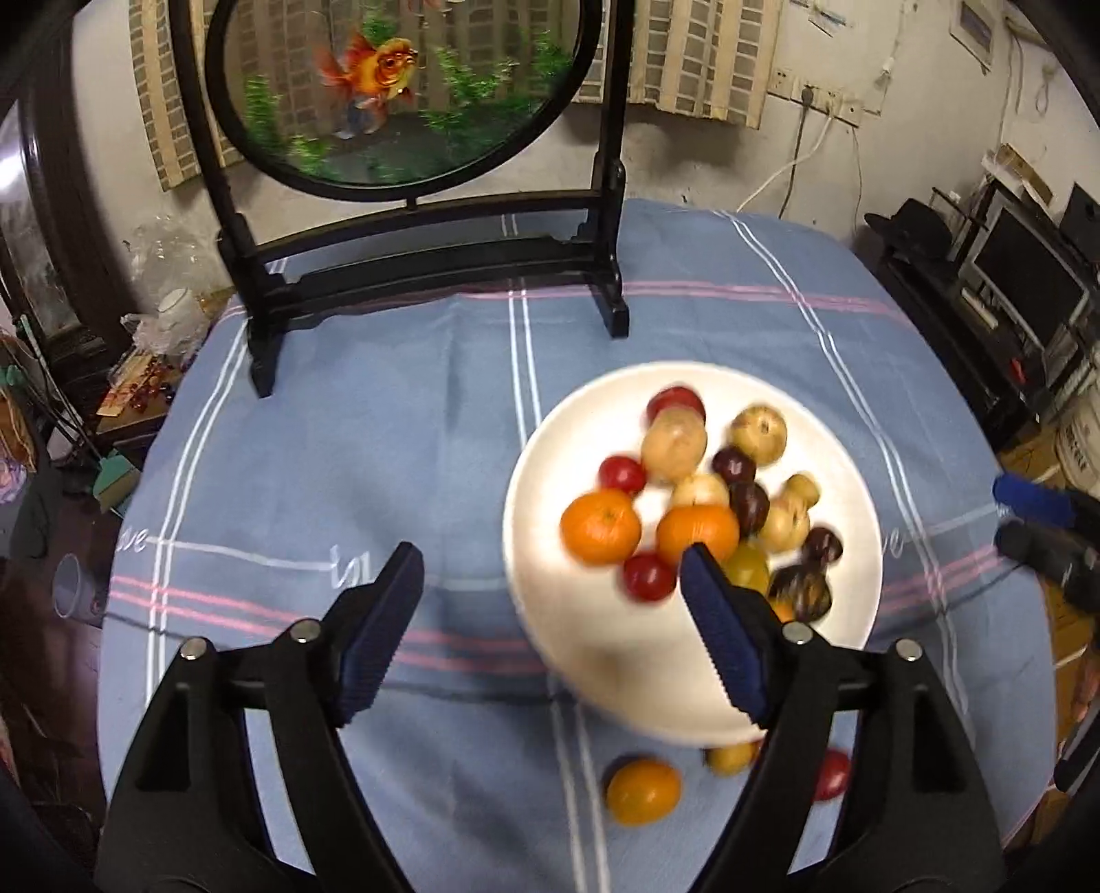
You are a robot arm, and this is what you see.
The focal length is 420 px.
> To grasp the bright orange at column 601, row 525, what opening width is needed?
Around 4.4 centimetres, I'd say.
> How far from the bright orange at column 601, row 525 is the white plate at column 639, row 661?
~8.3 centimetres
